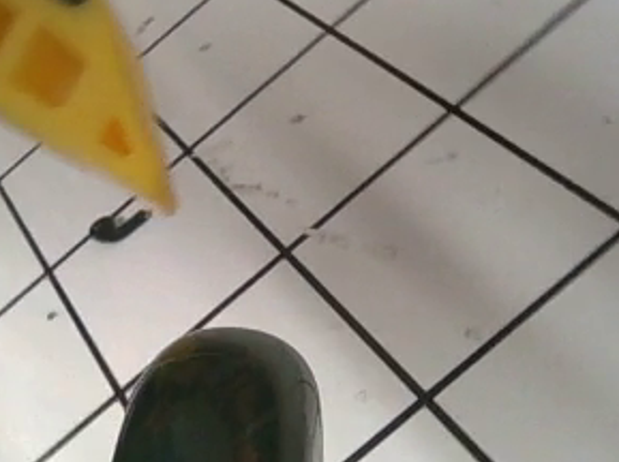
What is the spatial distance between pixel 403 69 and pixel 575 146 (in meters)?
0.098

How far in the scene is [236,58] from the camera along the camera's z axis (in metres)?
0.482

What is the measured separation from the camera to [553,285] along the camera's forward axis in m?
0.333

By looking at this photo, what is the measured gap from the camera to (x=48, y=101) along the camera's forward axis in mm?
131

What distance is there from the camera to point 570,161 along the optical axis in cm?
36.2

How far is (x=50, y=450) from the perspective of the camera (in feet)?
1.238

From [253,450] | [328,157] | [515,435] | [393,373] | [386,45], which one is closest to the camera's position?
[253,450]

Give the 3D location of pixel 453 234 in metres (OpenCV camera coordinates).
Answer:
(0.058, 0.002, 0.363)

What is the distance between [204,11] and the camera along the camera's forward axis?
0.520 m

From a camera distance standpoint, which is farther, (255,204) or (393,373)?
(255,204)

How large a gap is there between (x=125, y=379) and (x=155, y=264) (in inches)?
2.48

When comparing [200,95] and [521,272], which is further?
[200,95]

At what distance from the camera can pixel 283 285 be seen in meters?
0.379

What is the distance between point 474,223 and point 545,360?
0.223ft

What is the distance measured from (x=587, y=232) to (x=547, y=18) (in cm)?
12.0

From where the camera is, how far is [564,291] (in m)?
0.330

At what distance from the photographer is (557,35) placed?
1.318 ft

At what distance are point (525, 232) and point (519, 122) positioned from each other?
0.057 meters

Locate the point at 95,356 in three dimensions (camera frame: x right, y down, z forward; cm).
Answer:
(-10.4, 6.1, 40.0)

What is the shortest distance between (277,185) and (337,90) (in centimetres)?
6.0

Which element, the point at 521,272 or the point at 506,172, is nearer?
the point at 521,272

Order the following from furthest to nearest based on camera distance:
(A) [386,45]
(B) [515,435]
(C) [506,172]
(A) [386,45] → (C) [506,172] → (B) [515,435]

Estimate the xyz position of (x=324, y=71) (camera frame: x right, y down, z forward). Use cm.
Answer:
(0.7, -8.3, 44.8)
